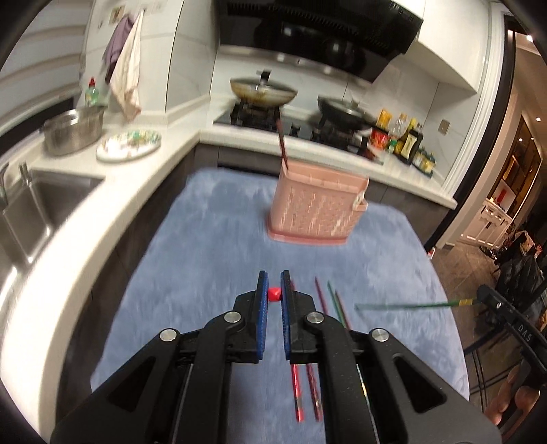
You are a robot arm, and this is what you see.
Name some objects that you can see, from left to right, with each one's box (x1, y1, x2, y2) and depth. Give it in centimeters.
white patterned plate: [96, 130, 161, 163]; 46.3 cm
stainless steel pot: [230, 71, 297, 107]; 73.9 cm
pink plastic basket: [267, 156, 369, 245]; 36.9 cm
black wok: [318, 96, 377, 131]; 81.6 cm
dish soap bottle: [399, 123, 424, 165]; 91.7 cm

